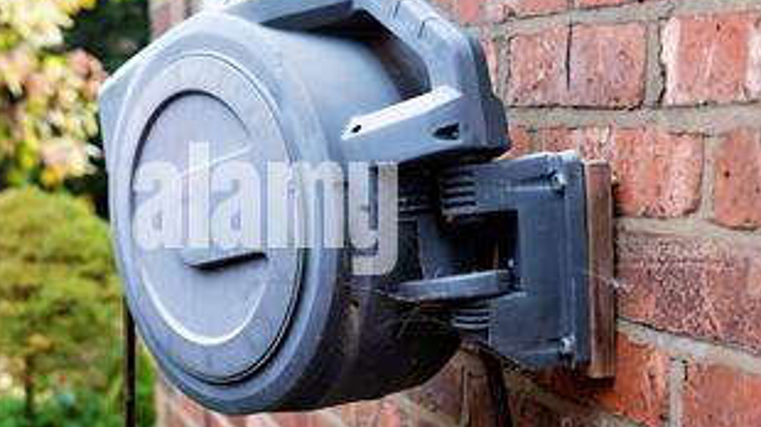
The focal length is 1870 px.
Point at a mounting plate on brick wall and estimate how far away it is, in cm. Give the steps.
Location: (600, 268)
Edges: (597, 160), (602, 379)
Size in pixels = √((602 − 597)² + (379 − 160)²) = 219 px
Real size ≈ 17.4 cm
Depth = focal length × real size ÷ size in pixels = 1870 × 17.4 ÷ 219 = 148.6 cm
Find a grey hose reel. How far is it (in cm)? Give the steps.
Location: (362, 131)
Edges: (101, 101), (587, 303)
Size in pixels = √((587 − 101)² + (303 − 101)²) = 526 px
Real size ≈ 42.8 cm
Depth = focal length × real size ÷ size in pixels = 1870 × 42.8 ÷ 526 = 152.2 cm
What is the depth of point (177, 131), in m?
1.64
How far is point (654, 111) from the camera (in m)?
1.45
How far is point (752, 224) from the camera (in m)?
1.35
